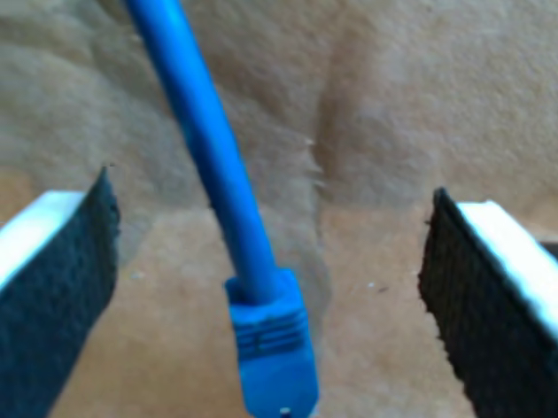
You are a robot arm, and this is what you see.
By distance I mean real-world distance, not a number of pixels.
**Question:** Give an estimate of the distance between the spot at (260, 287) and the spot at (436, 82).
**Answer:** Estimated: 4.1 centimeters.

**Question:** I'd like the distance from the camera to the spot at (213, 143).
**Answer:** Its depth is about 7.3 centimeters.

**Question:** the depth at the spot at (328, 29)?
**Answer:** About 7.9 centimeters.

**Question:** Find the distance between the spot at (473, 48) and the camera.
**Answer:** Estimated at 8.1 centimeters.

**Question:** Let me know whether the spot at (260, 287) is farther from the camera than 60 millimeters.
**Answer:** Yes

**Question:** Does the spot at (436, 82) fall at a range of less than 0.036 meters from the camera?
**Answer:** No

